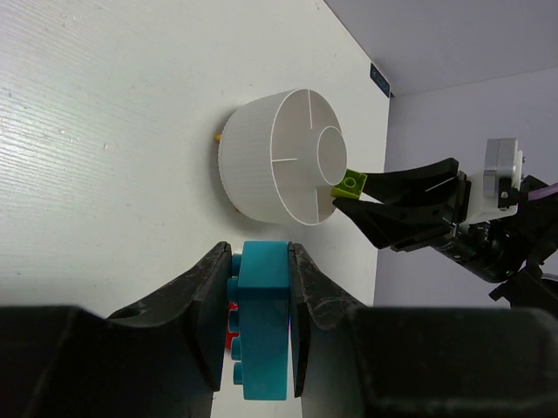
How far back from the lens is the spot at pixel <350, 95> in cm?
Answer: 64.3 cm
For this image, determine the depth of the spot at pixel <264, 374>. Report lengths in cm.
Answer: 14.2 cm
How far back from the spot at pixel <28, 19> is the spot at pixel <269, 234> along the optical axis in cm?
Answer: 21.6 cm
Compute the norm of the vector from the spot at pixel <24, 22> to the spot at pixel <269, 234>. Report lengths in cm.
Answer: 32.8 cm
In this picture, how far from the camera is the spot at pixel <24, 22> in cm?
Answer: 24.8 cm
In this picture, how far from the camera is the spot at pixel <109, 193> in cm?
Answer: 29.8 cm
So how far away from us is the spot at pixel <246, 145> in this picture in cm?
Answer: 33.8 cm
